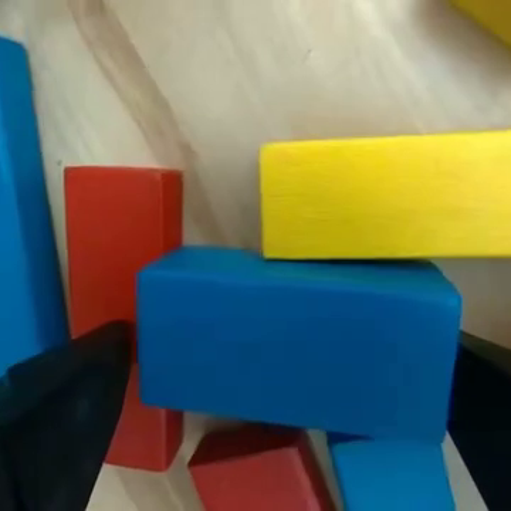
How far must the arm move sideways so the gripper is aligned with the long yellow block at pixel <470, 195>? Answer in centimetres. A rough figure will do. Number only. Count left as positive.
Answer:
-3
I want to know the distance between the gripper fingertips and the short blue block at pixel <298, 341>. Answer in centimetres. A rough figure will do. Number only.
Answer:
3
